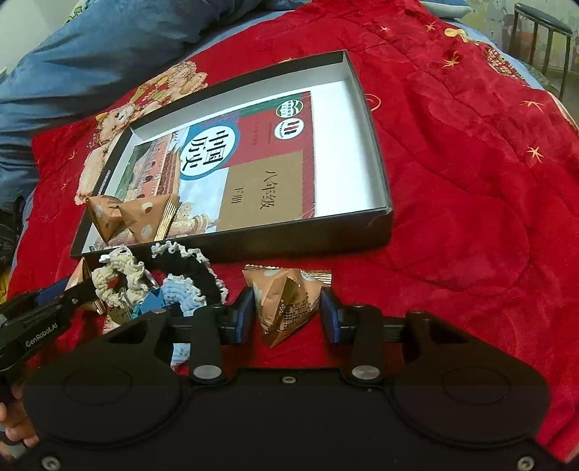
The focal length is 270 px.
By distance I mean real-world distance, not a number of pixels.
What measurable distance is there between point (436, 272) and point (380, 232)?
46mm

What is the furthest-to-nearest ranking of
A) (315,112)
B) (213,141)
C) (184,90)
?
1. (184,90)
2. (213,141)
3. (315,112)

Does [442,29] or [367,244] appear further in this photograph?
[442,29]

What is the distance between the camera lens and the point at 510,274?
124 mm

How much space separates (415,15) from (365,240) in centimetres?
44.7

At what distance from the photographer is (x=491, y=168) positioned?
0.169 m

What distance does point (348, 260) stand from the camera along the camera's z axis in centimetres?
17.8

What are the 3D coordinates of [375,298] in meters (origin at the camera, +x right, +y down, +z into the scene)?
(0.054, 0.043, 0.157)

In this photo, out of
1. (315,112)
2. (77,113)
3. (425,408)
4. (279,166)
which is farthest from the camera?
(77,113)

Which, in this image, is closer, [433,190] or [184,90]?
[433,190]

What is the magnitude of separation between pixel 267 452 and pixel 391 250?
0.156 metres

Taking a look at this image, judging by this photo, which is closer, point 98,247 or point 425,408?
point 425,408

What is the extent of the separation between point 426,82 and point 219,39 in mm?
553

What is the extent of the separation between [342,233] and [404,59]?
0.274 m

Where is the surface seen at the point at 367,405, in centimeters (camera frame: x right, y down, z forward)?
(1.6, 3.6, 4.5)

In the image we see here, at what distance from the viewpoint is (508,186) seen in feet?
0.509

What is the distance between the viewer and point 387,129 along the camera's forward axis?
0.227 metres

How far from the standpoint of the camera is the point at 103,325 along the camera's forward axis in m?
0.209

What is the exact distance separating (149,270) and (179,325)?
5.96 inches

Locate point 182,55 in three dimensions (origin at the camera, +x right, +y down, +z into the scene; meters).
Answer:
(-0.278, -0.456, 0.571)

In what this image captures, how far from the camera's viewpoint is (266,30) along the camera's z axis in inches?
17.64

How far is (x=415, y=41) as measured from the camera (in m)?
0.288

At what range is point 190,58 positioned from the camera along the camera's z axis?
496 millimetres
